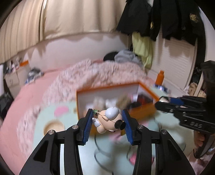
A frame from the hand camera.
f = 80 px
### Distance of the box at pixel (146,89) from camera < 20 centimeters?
No

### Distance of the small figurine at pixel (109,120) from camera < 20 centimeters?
Yes

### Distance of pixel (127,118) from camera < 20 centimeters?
Yes

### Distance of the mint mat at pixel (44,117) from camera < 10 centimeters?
No

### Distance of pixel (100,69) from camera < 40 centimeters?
No

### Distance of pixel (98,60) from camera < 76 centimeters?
No

